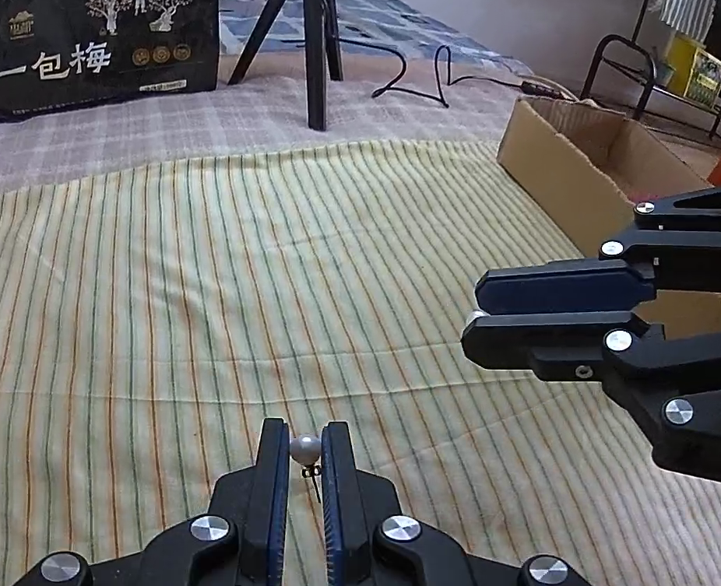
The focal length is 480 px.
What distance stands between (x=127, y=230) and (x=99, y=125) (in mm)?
168

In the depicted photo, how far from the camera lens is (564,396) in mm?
228

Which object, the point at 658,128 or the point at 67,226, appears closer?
the point at 67,226

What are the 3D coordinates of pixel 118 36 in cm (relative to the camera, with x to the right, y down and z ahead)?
(-21.3, -24.1, 35.5)

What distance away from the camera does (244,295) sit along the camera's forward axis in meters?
0.235

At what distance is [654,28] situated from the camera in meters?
1.653

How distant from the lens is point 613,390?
0.113 metres

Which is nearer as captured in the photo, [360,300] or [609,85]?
[360,300]

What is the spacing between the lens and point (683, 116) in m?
2.217

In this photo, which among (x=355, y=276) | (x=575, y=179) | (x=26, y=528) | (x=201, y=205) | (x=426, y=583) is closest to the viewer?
(x=426, y=583)

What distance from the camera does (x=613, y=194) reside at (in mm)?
280

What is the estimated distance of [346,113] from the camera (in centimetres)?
43.2

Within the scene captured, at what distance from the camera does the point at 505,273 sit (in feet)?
0.500

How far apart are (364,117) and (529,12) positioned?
1834 millimetres

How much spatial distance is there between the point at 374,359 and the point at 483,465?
70 mm

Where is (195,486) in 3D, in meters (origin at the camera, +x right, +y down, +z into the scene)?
(-0.060, 0.072, 0.161)

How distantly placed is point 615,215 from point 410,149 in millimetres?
170

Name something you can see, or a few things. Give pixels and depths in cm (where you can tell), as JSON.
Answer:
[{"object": "striped bedspread", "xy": [27, 367], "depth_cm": 17.6}, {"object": "pearl earring", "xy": [304, 447]}, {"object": "cable", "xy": [423, 94]}, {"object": "open cardboard box", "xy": [572, 165], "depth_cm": 31.0}, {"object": "black bag", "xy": [101, 44], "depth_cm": 34.9}, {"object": "ring light tripod", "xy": [311, 25]}]
